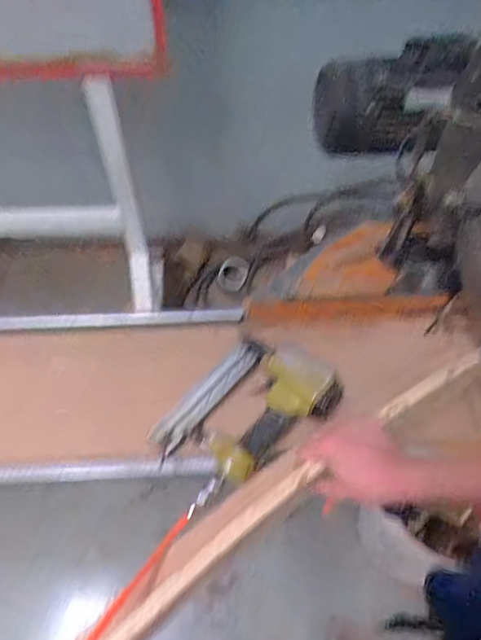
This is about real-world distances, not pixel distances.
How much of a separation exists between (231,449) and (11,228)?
1251mm

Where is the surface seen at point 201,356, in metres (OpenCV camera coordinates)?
(-0.062, 0.058, 0.819)

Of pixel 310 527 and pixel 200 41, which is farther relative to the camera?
pixel 310 527

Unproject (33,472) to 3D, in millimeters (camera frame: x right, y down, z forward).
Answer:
(-295, 218, 736)

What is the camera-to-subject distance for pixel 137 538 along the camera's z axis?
51.88 inches

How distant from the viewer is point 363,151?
104.4 cm

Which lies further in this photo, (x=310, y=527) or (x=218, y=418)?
(x=310, y=527)

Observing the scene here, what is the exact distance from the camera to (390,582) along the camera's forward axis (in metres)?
1.208

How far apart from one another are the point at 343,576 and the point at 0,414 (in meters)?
0.883

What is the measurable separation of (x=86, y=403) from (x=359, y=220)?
1256 millimetres

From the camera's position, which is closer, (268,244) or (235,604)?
(235,604)

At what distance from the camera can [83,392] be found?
2.625 ft

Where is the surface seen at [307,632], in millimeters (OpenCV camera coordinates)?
(157, 731, 1204)

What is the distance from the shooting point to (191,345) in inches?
32.19

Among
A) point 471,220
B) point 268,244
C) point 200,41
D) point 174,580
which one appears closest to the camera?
point 174,580

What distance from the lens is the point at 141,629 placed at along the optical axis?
1.661 feet

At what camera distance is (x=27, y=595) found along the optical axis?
1.276m

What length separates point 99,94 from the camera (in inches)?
38.98

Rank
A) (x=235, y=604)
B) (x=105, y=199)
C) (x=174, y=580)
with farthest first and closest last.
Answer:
(x=105, y=199)
(x=235, y=604)
(x=174, y=580)

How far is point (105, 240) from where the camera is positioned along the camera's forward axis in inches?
64.57

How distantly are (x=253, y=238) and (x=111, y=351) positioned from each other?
1.136 metres

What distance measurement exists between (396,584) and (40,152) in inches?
55.17

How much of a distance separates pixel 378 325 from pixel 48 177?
105.6 centimetres
